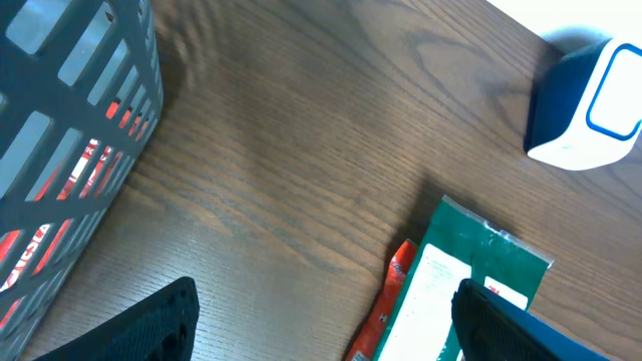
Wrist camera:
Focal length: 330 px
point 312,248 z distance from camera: 30 cm
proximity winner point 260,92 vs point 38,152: point 38,152
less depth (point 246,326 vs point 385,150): point 246,326
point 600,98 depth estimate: 32 cm
